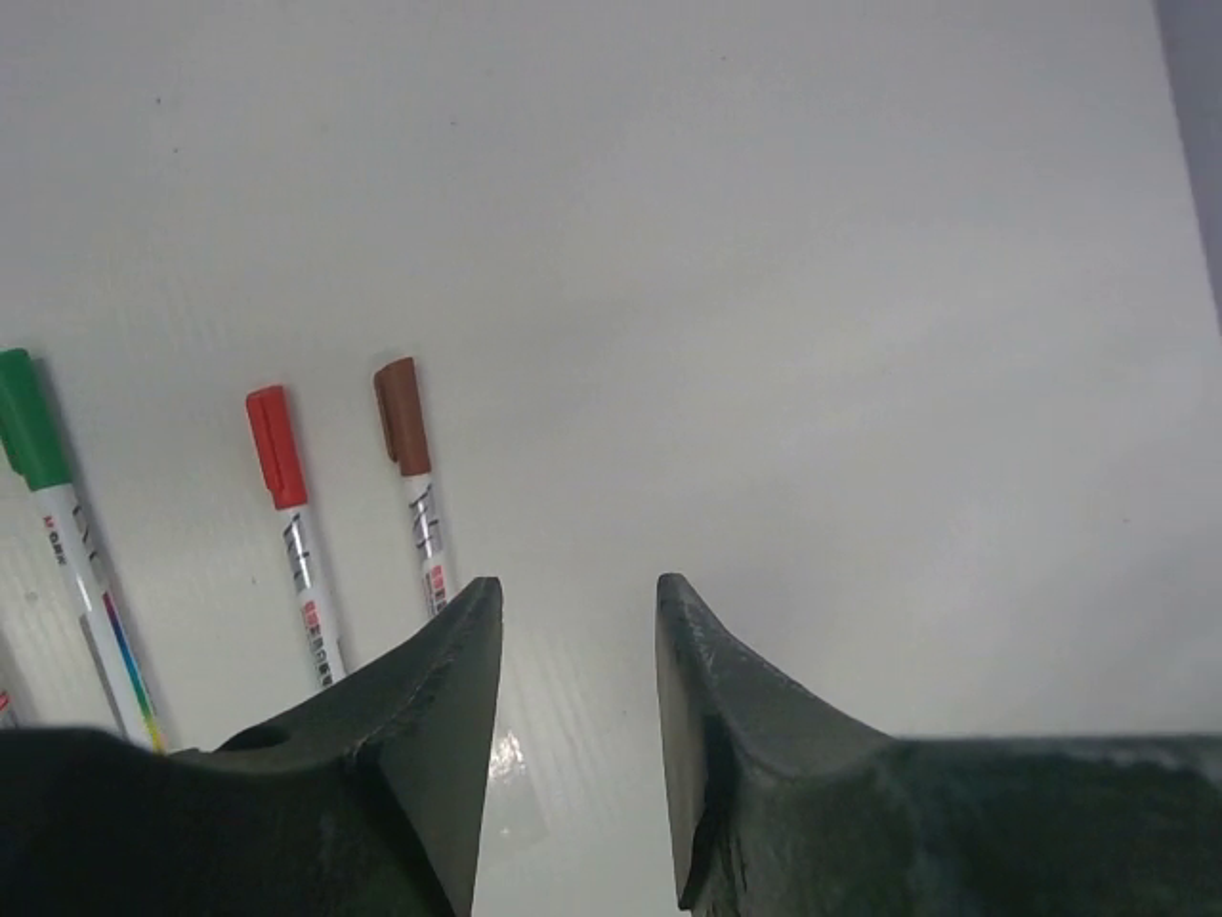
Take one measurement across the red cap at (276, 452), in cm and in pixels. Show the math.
Real span: about 3.9 cm
Endpoints: (263, 388), (288, 506)
Apparent span = sqrt((288 - 263)^2 + (506 - 388)^2) = 121 px
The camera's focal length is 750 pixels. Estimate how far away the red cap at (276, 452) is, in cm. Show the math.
Distance = focal length * real span / apparent span = 750 * 3.9 / 121 = 24.2 cm
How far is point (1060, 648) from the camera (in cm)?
41.0
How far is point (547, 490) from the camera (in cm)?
29.0
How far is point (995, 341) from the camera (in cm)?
39.5
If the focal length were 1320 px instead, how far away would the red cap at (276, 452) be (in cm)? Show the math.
Distance = focal length * real span / apparent span = 1320 * 3.9 / 121 = 42.5 cm
